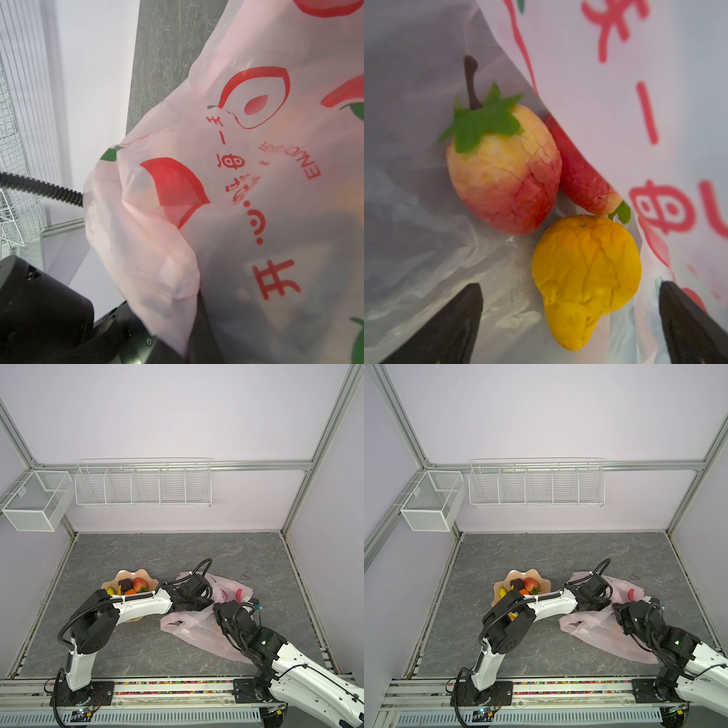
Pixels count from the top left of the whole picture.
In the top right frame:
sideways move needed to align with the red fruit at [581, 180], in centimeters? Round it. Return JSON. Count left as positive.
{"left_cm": -1}
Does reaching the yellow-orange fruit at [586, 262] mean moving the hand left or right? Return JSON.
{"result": "right"}
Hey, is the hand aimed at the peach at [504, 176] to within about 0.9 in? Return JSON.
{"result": false}
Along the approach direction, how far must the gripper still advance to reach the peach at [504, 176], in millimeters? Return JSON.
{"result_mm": 20}
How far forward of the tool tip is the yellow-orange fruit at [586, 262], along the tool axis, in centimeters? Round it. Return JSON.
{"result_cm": 2}
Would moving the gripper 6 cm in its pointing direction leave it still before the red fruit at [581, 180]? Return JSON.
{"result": false}
